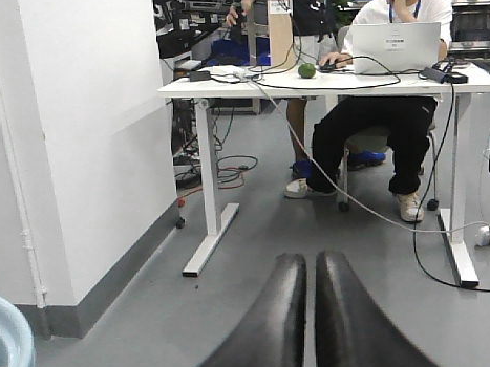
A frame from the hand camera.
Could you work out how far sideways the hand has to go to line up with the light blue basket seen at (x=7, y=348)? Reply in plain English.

The arm's lateral step to align the jaws with the light blue basket seen at (x=7, y=348) is 19.3 cm to the left.

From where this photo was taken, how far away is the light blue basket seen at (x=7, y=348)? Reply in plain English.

The camera is separated from the light blue basket seen at (x=7, y=348) by 34.2 cm.

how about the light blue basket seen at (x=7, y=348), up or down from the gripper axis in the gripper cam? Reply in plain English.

To be aimed dead at the light blue basket seen at (x=7, y=348), I should move in my camera view down.

